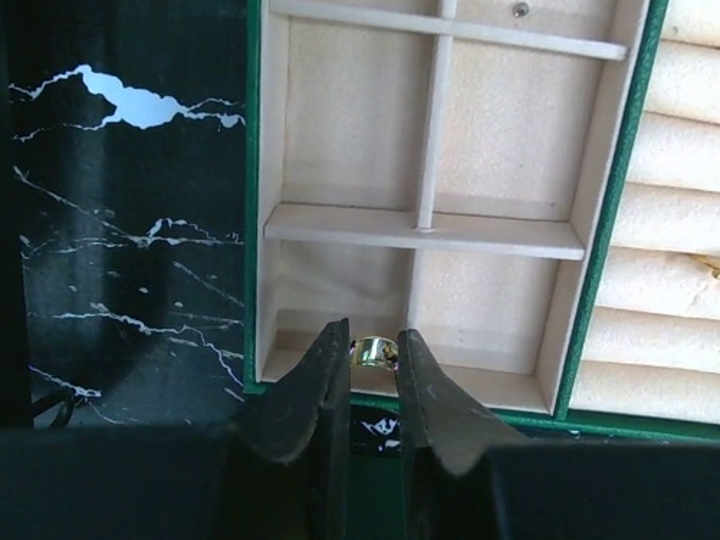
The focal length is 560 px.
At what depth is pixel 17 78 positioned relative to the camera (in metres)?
0.157

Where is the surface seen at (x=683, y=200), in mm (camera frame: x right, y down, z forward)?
(79, -17, 132)

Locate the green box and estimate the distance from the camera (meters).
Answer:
(255, 131), 0.134 meters

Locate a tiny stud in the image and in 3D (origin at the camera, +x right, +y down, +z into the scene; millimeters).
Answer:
(520, 10), at (39, -63, 133)

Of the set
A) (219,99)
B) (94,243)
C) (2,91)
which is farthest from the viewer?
(94,243)

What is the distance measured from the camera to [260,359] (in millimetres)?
159

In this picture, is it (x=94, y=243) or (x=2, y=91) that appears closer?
(x=2, y=91)

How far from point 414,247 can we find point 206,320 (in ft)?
0.248

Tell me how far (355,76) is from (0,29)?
81 mm

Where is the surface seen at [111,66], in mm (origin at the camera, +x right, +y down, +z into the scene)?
(-67, -55, 153)

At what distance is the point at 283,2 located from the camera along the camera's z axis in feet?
0.422

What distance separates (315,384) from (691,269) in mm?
103

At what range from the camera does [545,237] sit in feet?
0.464

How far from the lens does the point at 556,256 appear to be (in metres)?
0.137

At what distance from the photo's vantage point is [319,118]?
14.8 centimetres

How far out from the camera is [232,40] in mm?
147

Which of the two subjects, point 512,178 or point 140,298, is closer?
point 512,178

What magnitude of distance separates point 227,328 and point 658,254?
0.126 metres

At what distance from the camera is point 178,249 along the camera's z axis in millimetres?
171
